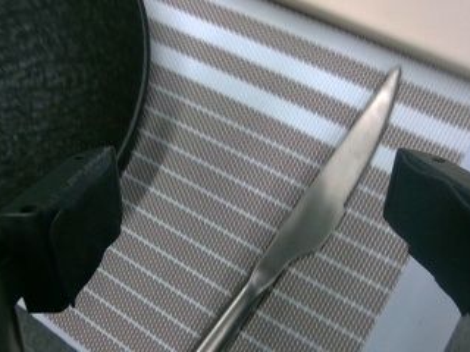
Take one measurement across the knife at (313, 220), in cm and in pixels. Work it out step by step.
Real span: about 2.0 cm
Edge pixels: (295, 208), (330, 232)
Apparent span = sqrt((330 - 295)^2 + (232 - 208)^2) = 42 px
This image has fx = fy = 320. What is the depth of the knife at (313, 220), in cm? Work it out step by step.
Distance = focal length * real span / apparent span = 320 * 2.0 / 42 = 15.2 cm
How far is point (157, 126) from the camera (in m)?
0.176
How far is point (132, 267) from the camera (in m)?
0.168
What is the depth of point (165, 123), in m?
0.176
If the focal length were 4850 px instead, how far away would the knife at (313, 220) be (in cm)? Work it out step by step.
Distance = focal length * real span / apparent span = 4850 * 2.0 / 42 = 231.0 cm
